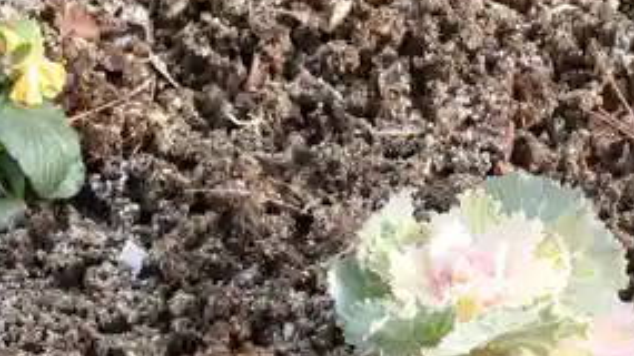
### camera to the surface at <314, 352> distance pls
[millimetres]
1085

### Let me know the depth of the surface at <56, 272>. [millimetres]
1138

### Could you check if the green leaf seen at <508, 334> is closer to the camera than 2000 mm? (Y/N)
Y

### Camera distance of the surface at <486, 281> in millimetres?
1001

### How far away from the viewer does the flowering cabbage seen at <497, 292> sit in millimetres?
999

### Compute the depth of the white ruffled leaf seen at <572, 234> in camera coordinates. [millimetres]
1037

